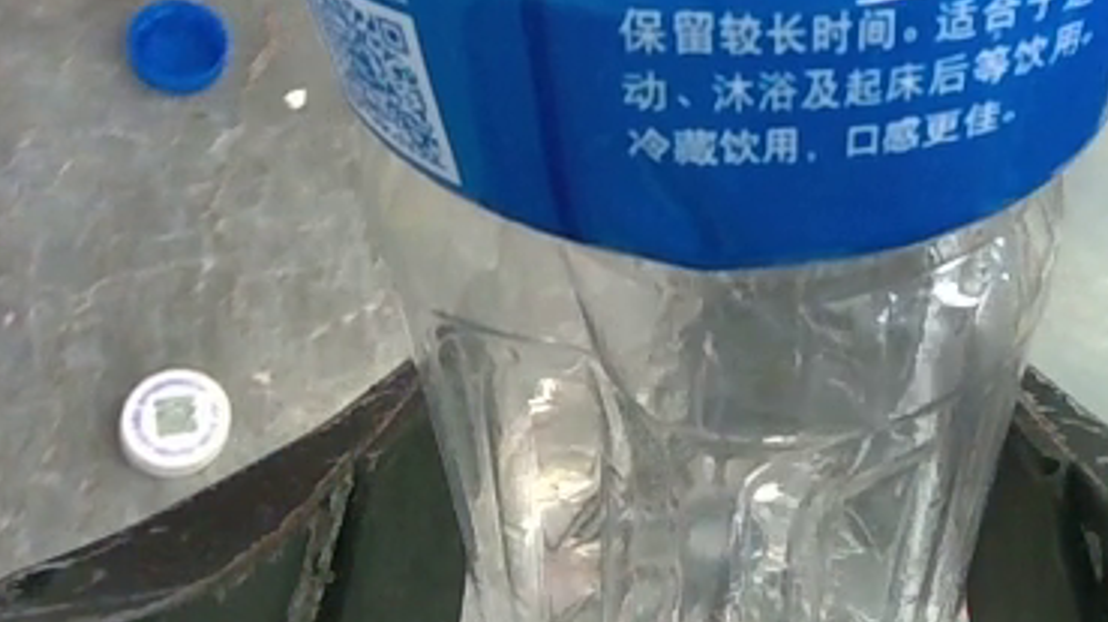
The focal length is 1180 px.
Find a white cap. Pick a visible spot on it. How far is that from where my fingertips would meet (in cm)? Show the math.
Where the fingertips would meet: at (716, 357), depth ≈ 14.9 cm
White cap: at (178, 416), depth ≈ 35.3 cm
Ahead = object depth - fingertip depth = 35.3 - 14.9 = 20.4 cm
Right of the fingertips ≈ -16.5 cm
Down from the fingertips ≈ 4.5 cm
Straight-line distance = √(ahead² + right² + down²) = √(20.4² + (-16.5)² + 4.5²) = 26.6 cm
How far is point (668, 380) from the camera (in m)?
0.098
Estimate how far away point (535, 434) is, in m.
0.107
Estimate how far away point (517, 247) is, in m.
0.094
